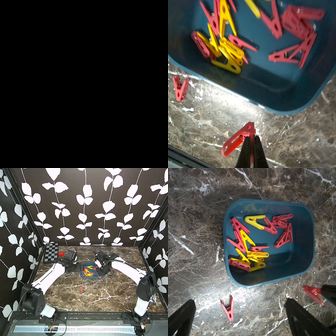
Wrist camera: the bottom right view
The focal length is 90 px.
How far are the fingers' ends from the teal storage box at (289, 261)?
The gap is 25.9 centimeters.
